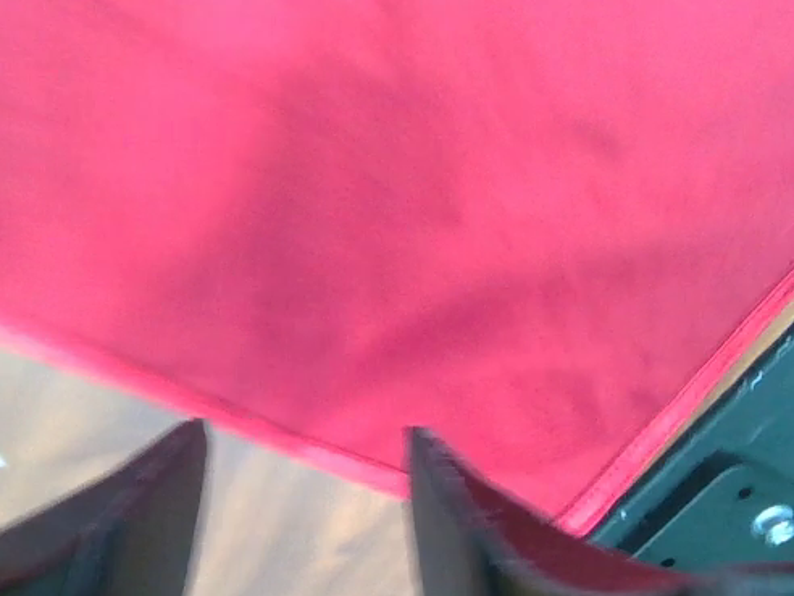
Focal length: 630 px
Right now, the red cloth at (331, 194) is 0.079 m from the gripper tips.
